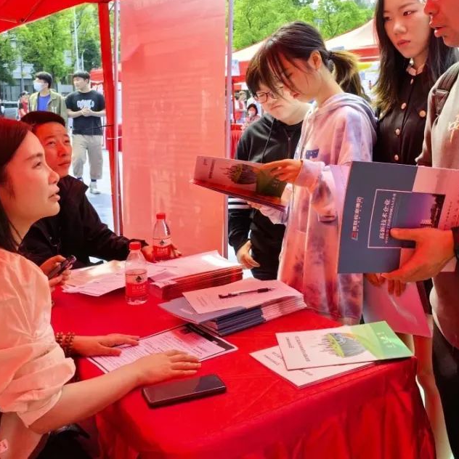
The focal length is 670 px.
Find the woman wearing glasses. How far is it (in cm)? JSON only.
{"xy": [263, 148], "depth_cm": 233.6}
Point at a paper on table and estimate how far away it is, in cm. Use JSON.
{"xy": [169, 343], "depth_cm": 145.1}
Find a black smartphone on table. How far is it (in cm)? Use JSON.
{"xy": [182, 390], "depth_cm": 122.3}
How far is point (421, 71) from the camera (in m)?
1.804
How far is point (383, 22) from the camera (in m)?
1.811
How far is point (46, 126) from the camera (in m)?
2.132
